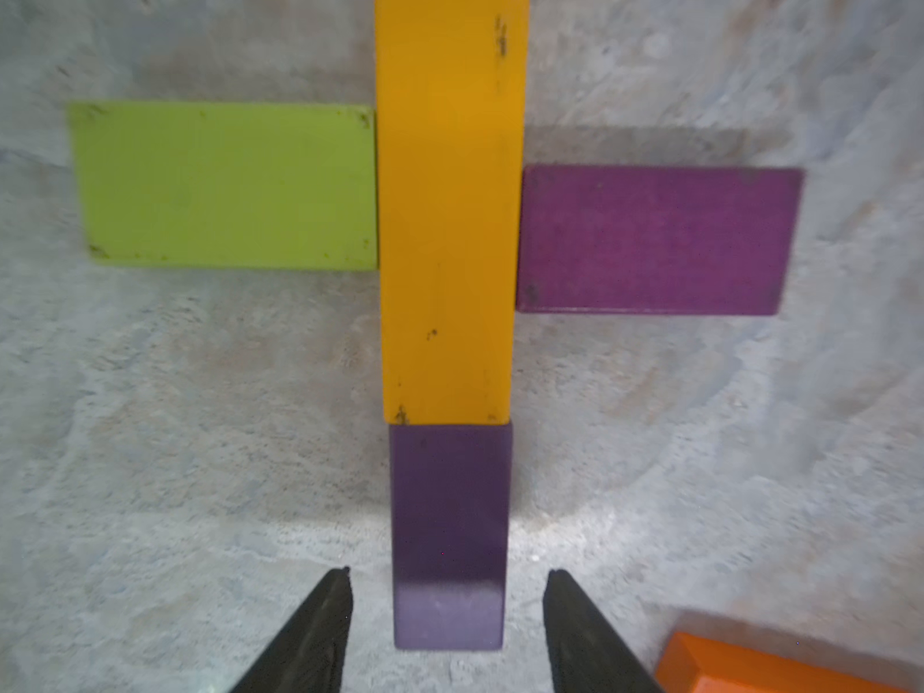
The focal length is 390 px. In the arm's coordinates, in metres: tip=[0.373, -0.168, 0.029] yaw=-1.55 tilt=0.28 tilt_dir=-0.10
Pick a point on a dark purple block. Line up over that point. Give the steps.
Dark purple block: at (450, 510)
Where the gripper would land: (449, 579)
Gap right in the picture ≈ 0.000 m
Gap up in the picture ≈ 0.018 m
Picture right, in the arm's axes = (cos(yaw), sin(yaw)) = (cos(-1.55), sin(-1.55)) = (0.021, -1.000)
Picture up, in the arm's axes = (-sin(yaw), cos(yaw)) = (1.000, 0.021)
Move = gap right × picture right + gap up × picture up = 0.000 × (0.021, -1.000) + 0.018 × (1.000, 0.021) = (0.018, 0.000) m
New position = tip + move = (0.373, -0.168) + (0.018, 0.000) = (0.391, -0.168) m
Distance to move = √(0.018² + 0.000²) = 0.018 m
Already lined up (within 0.02 m)? 0.018 < 0.02, so yes
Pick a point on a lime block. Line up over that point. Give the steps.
Lime block: at (228, 185)
Where the gripper would land: (449, 579)
Gap right in the picture ≈ -0.043 m
Gap up in the picture ≈ 0.086 m
Picture right, in the arm's axes = (cos(yaw), sin(yaw)) = (cos(-1.55), sin(-1.55)) = (0.021, -1.000)
Picture up, in the arm's axes = (-sin(yaw), cos(yaw)) = (1.000, 0.021)
Move = gap right × picture right + gap up × picture up = -0.043 × (0.021, -1.000) + 0.086 × (1.000, 0.021) = (0.085, 0.045) m
New position = tip + move = (0.373, -0.168) + (0.085, 0.045) = (0.458, -0.123) m
Distance to move = √(0.085² + 0.045²) = 0.096 m
Already lined up (within 0.02 m)? 0.096 ≥ 0.02, so no
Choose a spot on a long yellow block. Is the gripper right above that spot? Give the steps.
Long yellow block: at (447, 211)
Where the gripper would land: (449, 579)
Gap right in the picture ≈ 0.001 m
Gap up in the picture ≈ 0.081 m
Picture right, in the arm's axes = (cos(yaw), sin(yaw)) = (cos(-1.55), sin(-1.55)) = (0.021, -1.000)
Picture up, in the arm's axes = (-sin(yaw), cos(yaw)) = (1.000, 0.021)
Move = gap right × picture right + gap up × picture up = 0.001 × (0.021, -1.000) + 0.081 × (1.000, 0.021) = (0.081, 0.001) m
New position = tip + move = (0.373, -0.168) + (0.081, 0.001) = (0.454, -0.167) m
Distance to move = √(0.081² + 0.001²) = 0.081 m
Lined up (within 0.02 m)? 0.081 ≥ 0.02, so no
